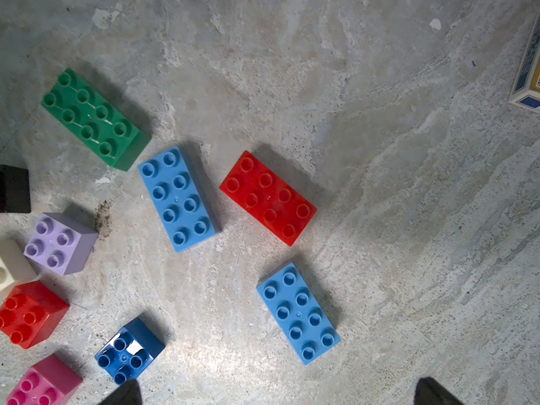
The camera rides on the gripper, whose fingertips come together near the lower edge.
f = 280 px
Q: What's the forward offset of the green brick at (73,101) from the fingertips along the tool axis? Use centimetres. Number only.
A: 14.2
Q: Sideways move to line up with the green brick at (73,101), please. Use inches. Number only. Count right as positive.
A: -5.5
